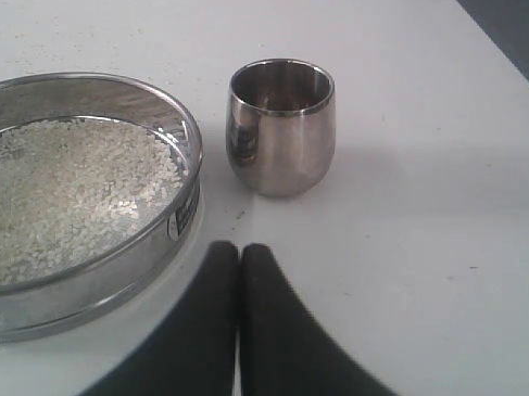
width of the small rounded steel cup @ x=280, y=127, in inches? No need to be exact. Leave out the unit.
3
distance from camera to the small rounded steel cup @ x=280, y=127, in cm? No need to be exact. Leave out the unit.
32
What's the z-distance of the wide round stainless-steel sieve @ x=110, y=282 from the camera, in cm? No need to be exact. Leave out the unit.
28
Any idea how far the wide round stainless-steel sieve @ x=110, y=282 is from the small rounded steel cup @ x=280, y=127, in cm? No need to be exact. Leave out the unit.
13
